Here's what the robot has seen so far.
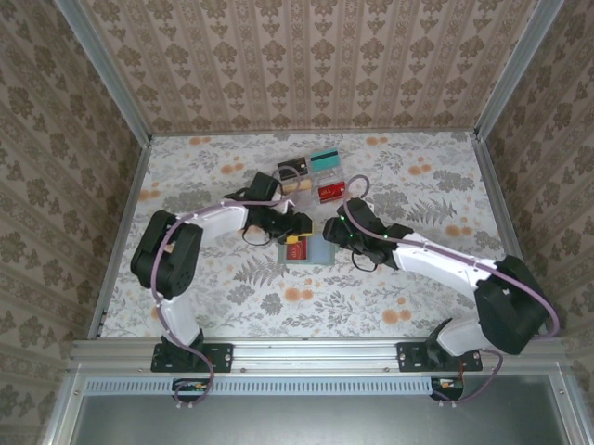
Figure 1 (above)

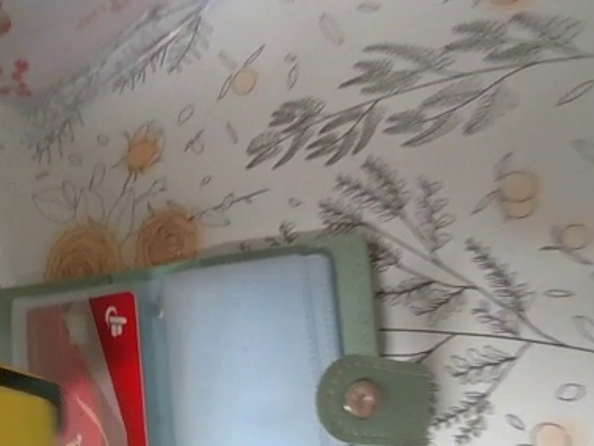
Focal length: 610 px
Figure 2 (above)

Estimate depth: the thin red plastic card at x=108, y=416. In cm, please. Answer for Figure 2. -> 20.6 cm
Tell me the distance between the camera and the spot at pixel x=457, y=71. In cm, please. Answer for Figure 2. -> 19.0 cm
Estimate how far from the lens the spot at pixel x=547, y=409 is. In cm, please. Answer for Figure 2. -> 16.6 cm
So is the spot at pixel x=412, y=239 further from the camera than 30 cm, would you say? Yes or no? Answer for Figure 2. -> no
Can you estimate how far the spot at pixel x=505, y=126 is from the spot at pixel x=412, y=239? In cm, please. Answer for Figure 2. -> 4.2 cm
